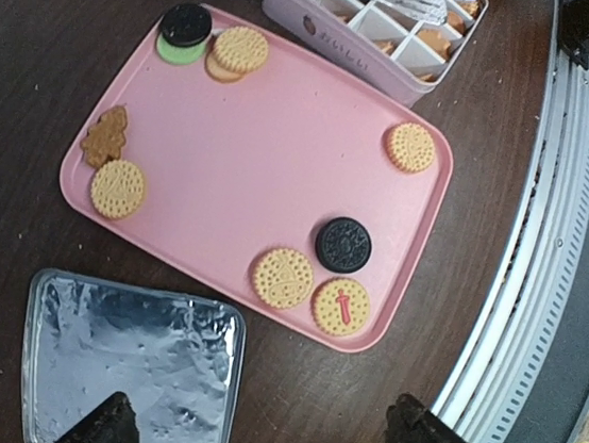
The off-center distance of the pink tray located at (250, 162) from the gripper centerline is 1.0 cm left.
Seen from the wrist camera, the pink tray located at (250, 162) sits off the gripper axis vertically, at 1.8 cm up.
Right now, the silver tray located at (101, 338) is 22.3 cm from the gripper tips.
In the gripper's forward direction, the gap from the tips to the pink tray located at (250, 162) measures 22.6 cm.
